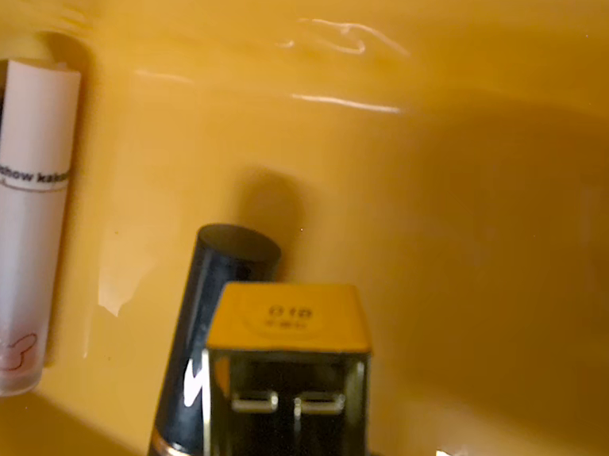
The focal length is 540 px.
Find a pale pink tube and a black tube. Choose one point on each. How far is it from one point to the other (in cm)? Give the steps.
Pale pink tube: pixel (40, 86), depth ≈ 13.9 cm
Black tube: pixel (236, 254), depth ≈ 12.1 cm
Difference across the image ≈ 6.5 cm
Depth difference = 13.9 - 12.1 = 1.8 cm
Straight-line distance = √(difference across the image² + depth difference²) = √(6.5² + 1.8²) = 6.7 cm
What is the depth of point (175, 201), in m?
0.143
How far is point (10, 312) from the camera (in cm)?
15.3
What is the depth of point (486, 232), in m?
0.110
